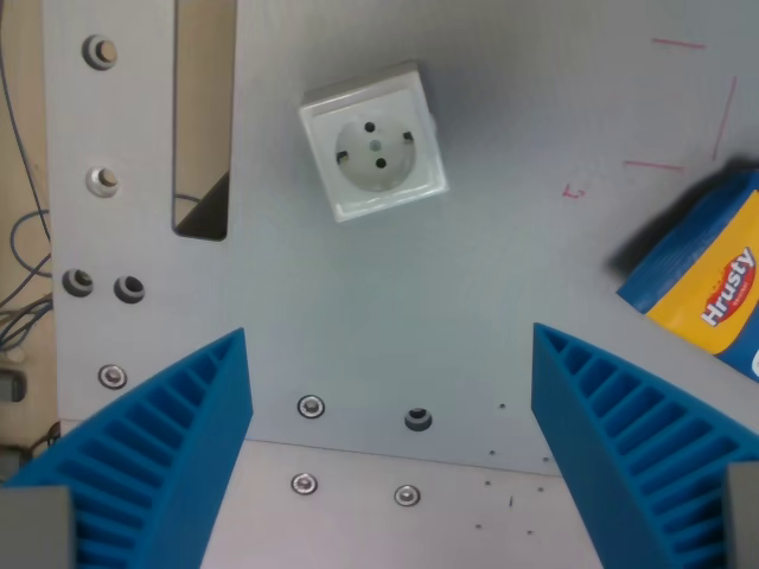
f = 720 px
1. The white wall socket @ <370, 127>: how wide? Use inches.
approximately 2.4in
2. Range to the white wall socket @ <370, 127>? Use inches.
approximately 14.3in
